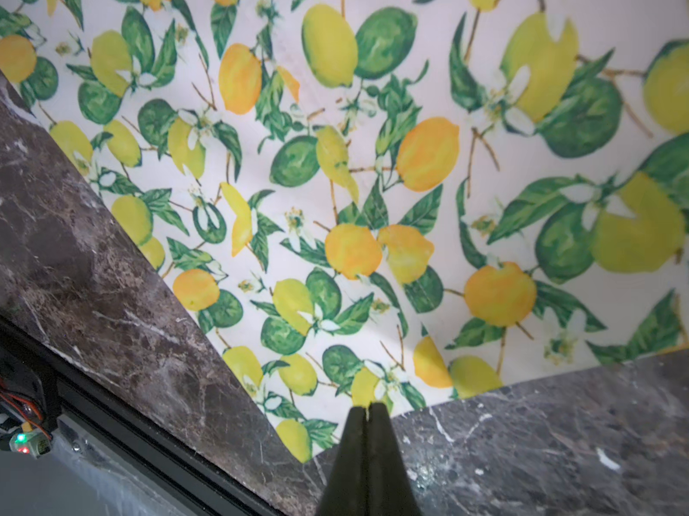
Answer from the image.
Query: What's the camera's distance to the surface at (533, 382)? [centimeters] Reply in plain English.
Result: The surface at (533, 382) has a depth from the camera of 10.8 cm.
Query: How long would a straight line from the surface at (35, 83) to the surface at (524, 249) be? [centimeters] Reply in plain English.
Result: The surface at (524, 249) lies at a distance from the surface at (35, 83) of about 25.4 cm.
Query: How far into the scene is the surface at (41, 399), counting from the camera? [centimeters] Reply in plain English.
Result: Relative to the camera, the surface at (41, 399) sits at a depth of 27.1 cm.
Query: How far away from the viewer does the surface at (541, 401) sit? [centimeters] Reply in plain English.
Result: The estimated depth of the surface at (541, 401) from the camera is 10.8 cm.
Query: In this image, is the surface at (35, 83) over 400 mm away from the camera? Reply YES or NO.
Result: NO
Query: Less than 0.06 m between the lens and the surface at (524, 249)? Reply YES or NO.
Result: NO
